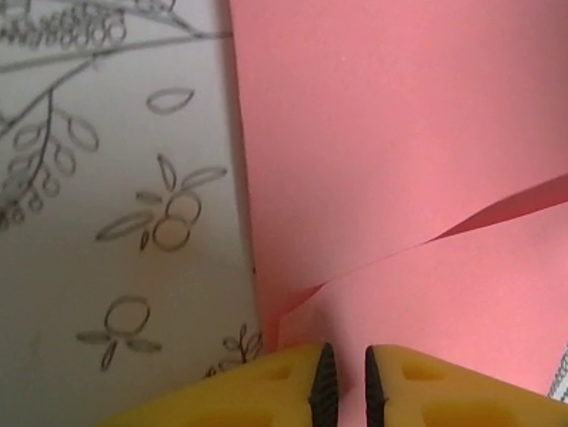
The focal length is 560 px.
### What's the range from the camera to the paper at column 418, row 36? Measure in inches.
3.8 inches.

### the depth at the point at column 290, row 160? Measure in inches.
3.5 inches.

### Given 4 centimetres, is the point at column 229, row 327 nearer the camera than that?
No.

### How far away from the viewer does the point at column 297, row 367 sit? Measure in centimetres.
8.2 centimetres.

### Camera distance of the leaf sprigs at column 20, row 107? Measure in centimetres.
7.1 centimetres.

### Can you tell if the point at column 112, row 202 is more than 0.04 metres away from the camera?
Yes.

